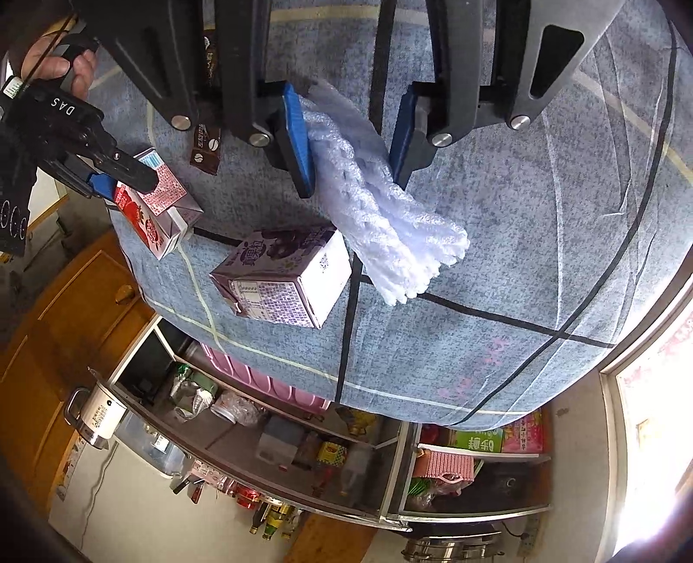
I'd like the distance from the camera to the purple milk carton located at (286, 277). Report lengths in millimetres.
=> Approx. 124 mm.
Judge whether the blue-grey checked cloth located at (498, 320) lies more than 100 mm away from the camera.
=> Yep.
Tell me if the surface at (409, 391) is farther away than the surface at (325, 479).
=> Nope.
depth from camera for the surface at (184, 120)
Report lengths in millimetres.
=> Approx. 62 mm.
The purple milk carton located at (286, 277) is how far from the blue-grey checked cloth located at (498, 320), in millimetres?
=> Approx. 144 mm.
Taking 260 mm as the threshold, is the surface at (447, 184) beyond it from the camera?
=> Nope.
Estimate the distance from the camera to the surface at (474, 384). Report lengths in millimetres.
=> Approx. 221 mm.
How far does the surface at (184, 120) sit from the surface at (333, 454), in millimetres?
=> Approx. 1153 mm.
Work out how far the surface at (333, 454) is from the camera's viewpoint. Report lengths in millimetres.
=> Approx. 866 mm.
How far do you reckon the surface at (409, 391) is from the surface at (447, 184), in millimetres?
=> Approx. 221 mm.
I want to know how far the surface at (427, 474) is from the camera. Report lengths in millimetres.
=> Approx. 611 mm.
